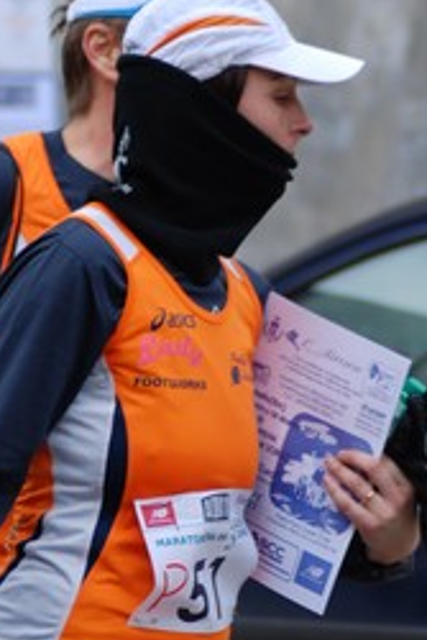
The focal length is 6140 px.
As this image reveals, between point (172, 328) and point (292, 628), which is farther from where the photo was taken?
point (292, 628)

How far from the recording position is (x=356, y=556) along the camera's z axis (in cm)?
818

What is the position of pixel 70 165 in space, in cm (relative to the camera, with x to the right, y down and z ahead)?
(-20, -21, 840)

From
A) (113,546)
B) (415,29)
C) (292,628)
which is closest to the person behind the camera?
(113,546)

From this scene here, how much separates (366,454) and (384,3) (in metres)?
18.0

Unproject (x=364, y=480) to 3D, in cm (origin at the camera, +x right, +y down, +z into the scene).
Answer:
(19, 21, 794)

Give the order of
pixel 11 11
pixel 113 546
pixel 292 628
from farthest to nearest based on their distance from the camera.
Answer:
pixel 11 11 > pixel 292 628 > pixel 113 546

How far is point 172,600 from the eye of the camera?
7.52 metres

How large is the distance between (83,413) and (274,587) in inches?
25.0

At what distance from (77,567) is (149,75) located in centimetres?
66

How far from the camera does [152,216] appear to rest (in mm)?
7661

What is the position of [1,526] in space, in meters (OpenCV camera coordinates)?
(-0.26, 0.25, 7.51)

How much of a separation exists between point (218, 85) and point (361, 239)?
16.1 ft

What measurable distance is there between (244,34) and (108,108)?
2.69 ft

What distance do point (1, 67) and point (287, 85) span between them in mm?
8161

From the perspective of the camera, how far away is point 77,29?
863cm

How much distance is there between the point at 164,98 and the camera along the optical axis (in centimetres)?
770

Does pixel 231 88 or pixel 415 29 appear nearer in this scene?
pixel 231 88

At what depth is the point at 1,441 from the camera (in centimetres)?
733

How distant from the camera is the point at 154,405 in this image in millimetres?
7505

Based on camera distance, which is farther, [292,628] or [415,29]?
[415,29]

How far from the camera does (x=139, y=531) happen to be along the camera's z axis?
24.5 feet

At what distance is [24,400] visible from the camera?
735 centimetres
